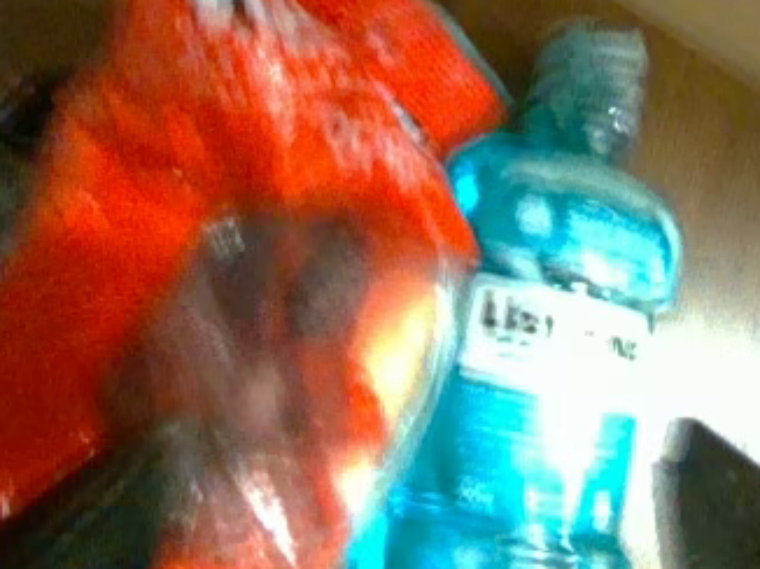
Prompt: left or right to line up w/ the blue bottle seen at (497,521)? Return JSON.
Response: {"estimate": "right"}

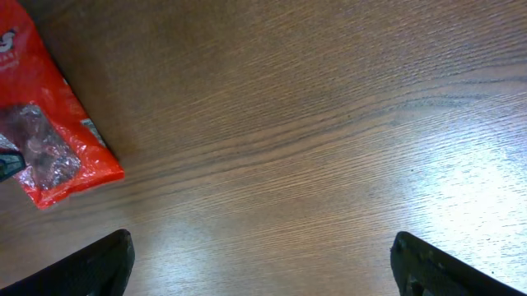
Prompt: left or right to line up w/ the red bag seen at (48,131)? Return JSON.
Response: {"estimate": "left"}

